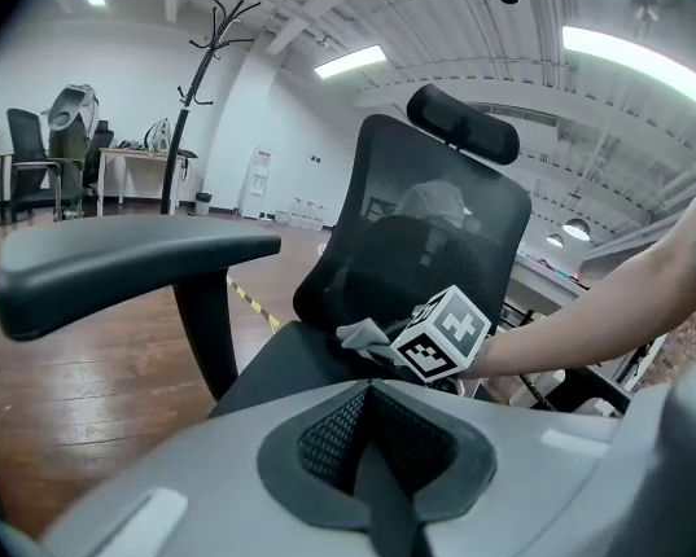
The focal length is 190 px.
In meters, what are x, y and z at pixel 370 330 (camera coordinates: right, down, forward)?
(0.035, 0.086, 0.311)

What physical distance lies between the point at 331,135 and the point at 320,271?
13.330 feet

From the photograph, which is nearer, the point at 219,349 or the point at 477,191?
the point at 219,349

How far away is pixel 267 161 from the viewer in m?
2.869

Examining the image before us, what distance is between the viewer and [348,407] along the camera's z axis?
0.082 meters

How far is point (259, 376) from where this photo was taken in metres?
0.226

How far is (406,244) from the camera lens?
1.329ft

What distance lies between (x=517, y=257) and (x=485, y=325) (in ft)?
1.514

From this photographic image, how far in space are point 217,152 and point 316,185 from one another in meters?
1.885

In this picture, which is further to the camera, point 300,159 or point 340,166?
point 340,166

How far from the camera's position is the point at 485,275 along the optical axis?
1.322 feet

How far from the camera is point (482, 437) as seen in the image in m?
0.045

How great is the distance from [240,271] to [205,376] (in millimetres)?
1395

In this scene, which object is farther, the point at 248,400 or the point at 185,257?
the point at 248,400

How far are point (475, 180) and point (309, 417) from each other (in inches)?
23.54

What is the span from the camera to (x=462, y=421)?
5.6cm

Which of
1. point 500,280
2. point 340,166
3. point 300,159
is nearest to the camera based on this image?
point 500,280

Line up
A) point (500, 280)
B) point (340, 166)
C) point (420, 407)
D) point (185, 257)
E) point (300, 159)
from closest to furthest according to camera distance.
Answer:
1. point (420, 407)
2. point (185, 257)
3. point (500, 280)
4. point (300, 159)
5. point (340, 166)

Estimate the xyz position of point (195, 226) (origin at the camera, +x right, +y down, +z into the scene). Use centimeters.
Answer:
(-11.9, -4.1, 13.1)

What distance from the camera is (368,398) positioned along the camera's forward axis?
95 millimetres

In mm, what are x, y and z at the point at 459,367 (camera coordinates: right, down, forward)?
(107, 86, 161)

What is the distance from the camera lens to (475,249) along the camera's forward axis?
1.341 feet

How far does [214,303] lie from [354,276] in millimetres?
269
